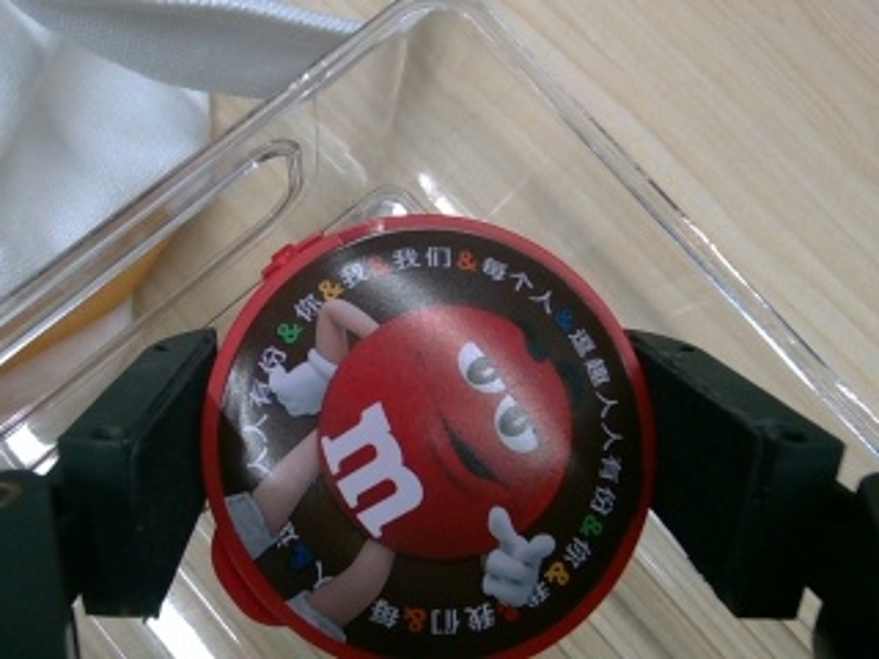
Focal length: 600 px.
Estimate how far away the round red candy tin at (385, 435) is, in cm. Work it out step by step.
Real size: about 5.8 cm
Edge pixels: (204, 435), (652, 435)
Size in pixels = 652 - 204 = 448 px
Depth = focal length * real size / size in pixels = 600 * 5.8 / 448 = 7.8 cm
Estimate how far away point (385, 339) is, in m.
0.077
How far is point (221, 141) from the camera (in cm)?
9.2
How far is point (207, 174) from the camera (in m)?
0.094
